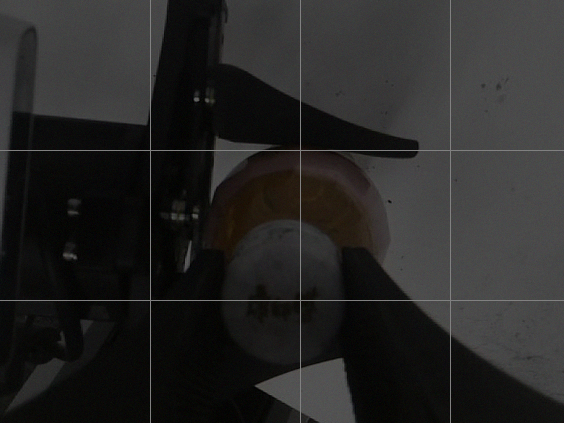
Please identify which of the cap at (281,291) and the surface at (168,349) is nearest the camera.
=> The closer one is the surface at (168,349).
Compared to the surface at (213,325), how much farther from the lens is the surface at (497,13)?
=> That's about 0.185 meters.
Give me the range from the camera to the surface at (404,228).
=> Its depth is about 0.315 meters.
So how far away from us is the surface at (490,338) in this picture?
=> I'd estimate 0.324 meters.
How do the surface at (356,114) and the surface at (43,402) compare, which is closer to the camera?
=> The surface at (43,402), it seems.
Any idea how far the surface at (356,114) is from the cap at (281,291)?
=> Estimated: 0.224 meters.
